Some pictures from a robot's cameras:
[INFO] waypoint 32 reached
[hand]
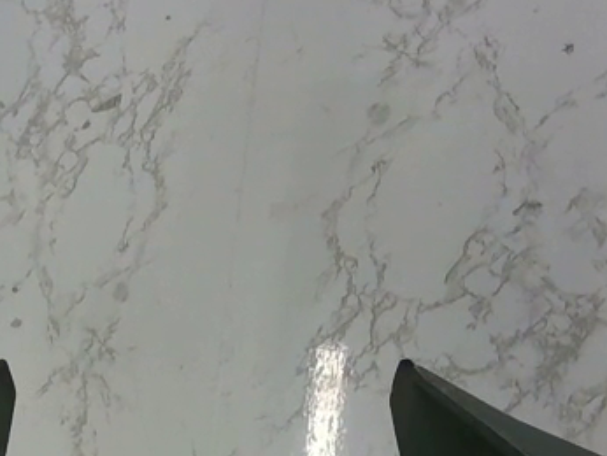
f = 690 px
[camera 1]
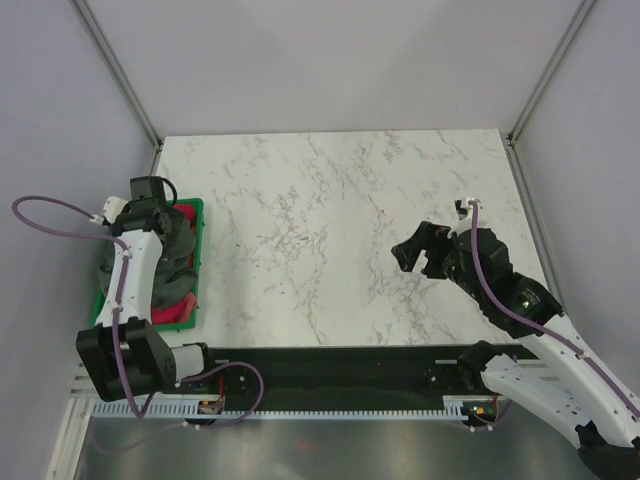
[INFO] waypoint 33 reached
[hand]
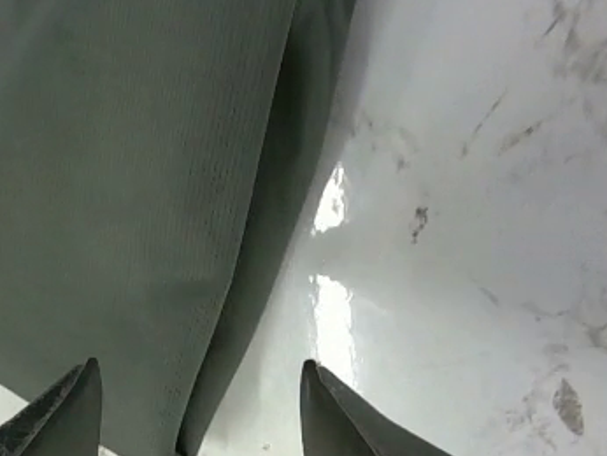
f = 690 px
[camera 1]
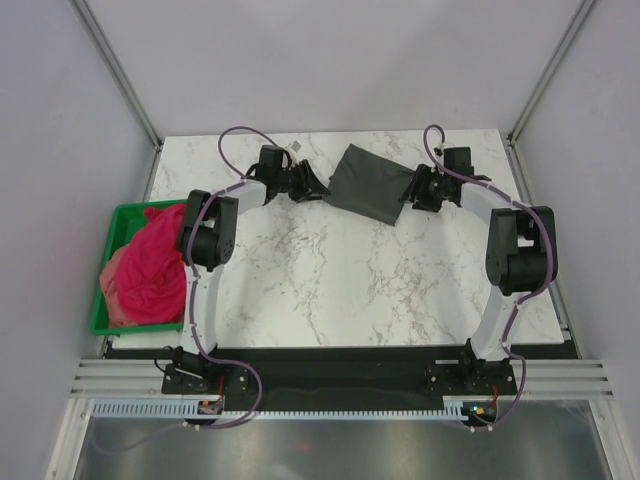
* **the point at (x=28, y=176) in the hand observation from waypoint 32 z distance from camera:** 19.1 inches
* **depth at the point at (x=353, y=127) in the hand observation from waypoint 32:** 15.8 inches
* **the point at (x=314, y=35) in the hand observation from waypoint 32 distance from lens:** 16.7 inches
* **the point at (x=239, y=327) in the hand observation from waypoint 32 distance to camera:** 15.7 inches
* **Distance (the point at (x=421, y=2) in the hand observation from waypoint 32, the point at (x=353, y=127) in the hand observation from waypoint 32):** 3.0 inches
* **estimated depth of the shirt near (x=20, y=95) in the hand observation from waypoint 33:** 6.8 inches
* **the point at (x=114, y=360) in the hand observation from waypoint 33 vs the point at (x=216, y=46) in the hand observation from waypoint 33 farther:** the point at (x=114, y=360) in the hand observation from waypoint 33
